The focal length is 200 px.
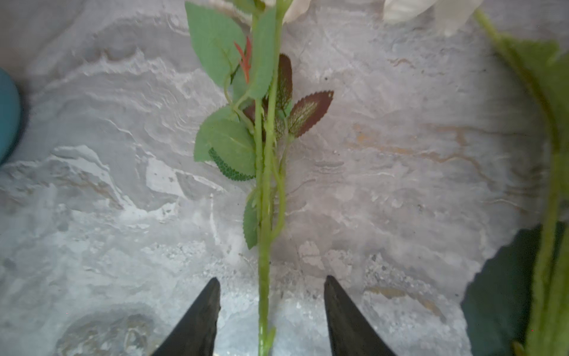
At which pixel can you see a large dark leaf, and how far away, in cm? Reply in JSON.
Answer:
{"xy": [498, 293], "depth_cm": 9.7}

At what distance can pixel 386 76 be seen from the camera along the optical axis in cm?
12.0

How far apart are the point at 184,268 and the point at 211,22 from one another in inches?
5.80

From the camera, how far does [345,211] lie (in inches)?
4.52

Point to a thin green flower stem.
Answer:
[264,216]

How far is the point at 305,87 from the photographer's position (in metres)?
0.128

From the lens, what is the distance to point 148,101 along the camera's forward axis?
149mm

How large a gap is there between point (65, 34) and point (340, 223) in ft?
0.881

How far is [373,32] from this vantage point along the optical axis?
125 millimetres

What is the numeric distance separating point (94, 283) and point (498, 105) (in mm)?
271

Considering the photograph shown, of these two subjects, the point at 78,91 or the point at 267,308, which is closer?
the point at 267,308

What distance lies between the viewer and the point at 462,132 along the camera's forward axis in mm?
109

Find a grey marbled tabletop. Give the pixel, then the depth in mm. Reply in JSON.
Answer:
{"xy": [123, 200], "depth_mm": 143}

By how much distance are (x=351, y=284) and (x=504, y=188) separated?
0.092 metres

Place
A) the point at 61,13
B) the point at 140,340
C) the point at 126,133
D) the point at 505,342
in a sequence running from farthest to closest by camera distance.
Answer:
the point at 61,13 > the point at 126,133 > the point at 140,340 > the point at 505,342

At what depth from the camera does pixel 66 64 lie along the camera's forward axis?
0.169m

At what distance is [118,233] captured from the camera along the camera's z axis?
0.460 ft

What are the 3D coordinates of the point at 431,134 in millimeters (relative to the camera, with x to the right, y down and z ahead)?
(91, -21, 112)

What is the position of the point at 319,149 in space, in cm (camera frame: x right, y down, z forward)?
(3.0, -1.5, 12.2)

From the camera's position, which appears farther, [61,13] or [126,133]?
[61,13]
